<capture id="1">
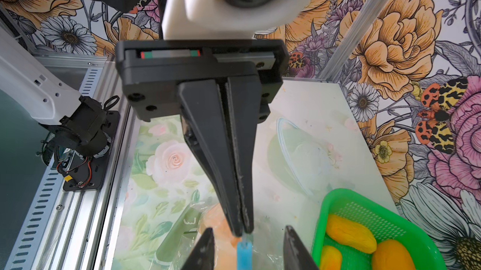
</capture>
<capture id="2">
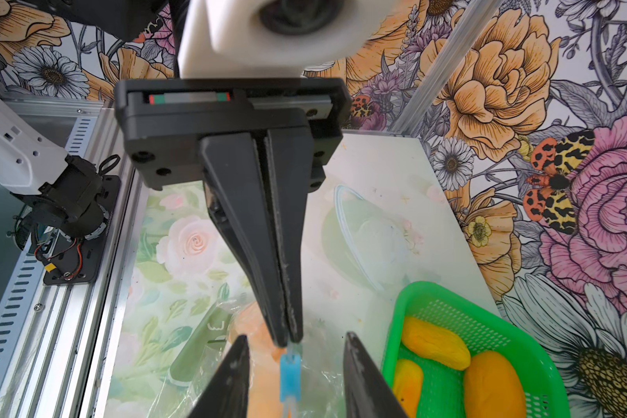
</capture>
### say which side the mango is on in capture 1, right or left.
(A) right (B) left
(A)

